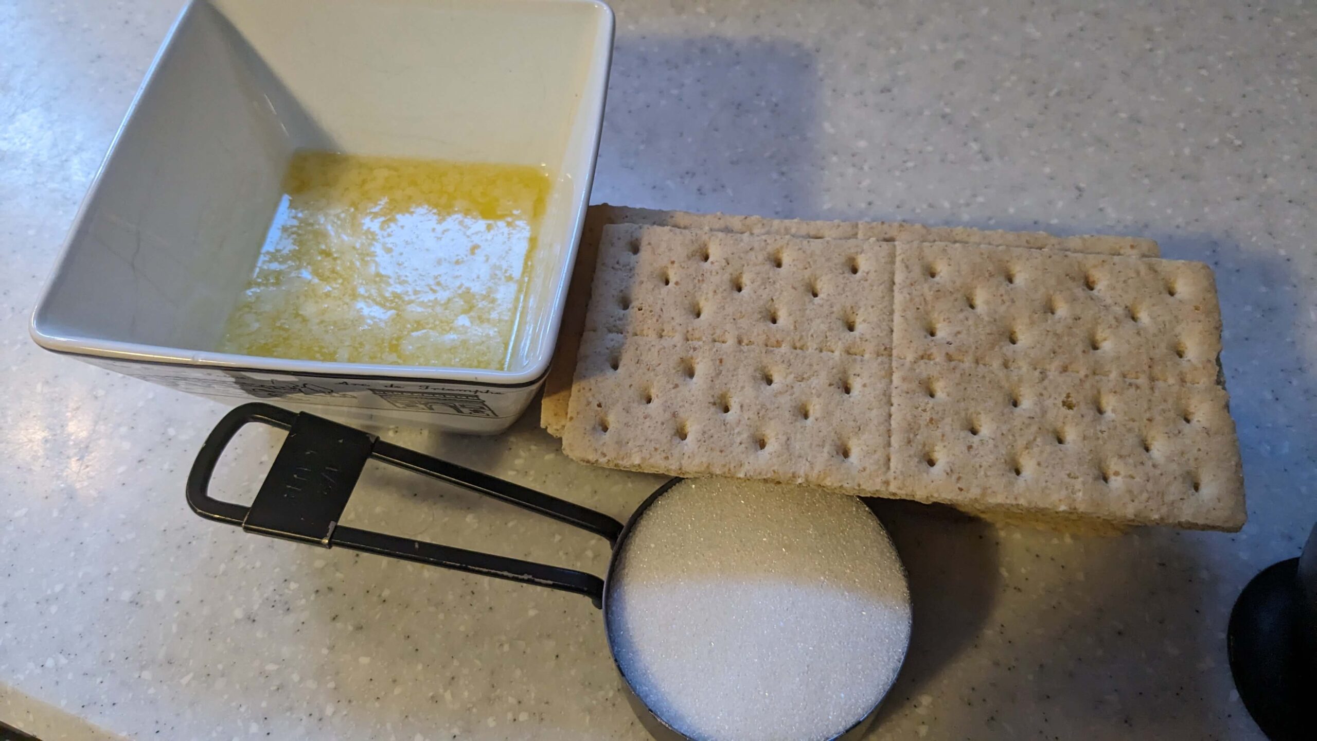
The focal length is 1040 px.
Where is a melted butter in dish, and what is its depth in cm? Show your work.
Pixel: (394, 264)
Edge pixels: (241, 298), (536, 230)
Size in pixels = √((536 - 241)² + (298 - 230)²) = 303 px
Real size ≈ 6.8 cm
Depth = focal length · real size / size in pixels = 1040 · 6.8 / 303 = 23.3 cm
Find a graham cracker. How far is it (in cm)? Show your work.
Pixel: (911, 378)
Edge pixels: (585, 341), (1222, 405)
Size in pixels = √((1222 - 585)² + (405 - 341)²) = 640 px
Real size ≈ 11.9 cm
Depth = focal length · real size / size in pixels = 1040 · 11.9 / 640 = 19.3 cm
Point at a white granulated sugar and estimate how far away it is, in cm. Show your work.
Pixel: (759, 611)
Edge pixels: (609, 595), (909, 627)
Size in pixels = √((909 - 609)² + (627 - 595)²) = 302 px
Real size ≈ 5.6 cm
Depth = focal length · real size / size in pixels = 1040 · 5.6 / 302 = 19.3 cm
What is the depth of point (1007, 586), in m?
0.210
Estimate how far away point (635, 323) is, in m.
0.202
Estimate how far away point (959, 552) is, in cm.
21.3
